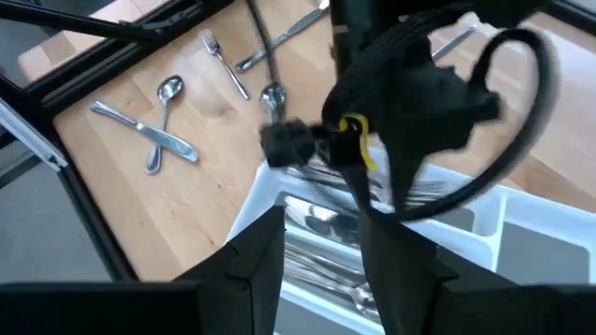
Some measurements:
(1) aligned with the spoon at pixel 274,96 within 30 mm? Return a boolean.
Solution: False
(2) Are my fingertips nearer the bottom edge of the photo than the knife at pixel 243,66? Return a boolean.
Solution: True.
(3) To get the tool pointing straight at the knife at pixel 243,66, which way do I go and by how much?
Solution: 101 mm to the left, 36 mm up.
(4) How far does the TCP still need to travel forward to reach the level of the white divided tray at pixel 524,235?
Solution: 198 mm.
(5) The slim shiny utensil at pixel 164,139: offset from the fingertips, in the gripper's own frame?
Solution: 212 mm to the left, 64 mm down, 343 mm forward.
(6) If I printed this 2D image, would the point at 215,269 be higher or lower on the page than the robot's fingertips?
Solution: Lower.
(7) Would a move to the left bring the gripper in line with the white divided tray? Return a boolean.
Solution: False
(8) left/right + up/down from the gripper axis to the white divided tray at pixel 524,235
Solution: 249 mm to the right, 138 mm down.
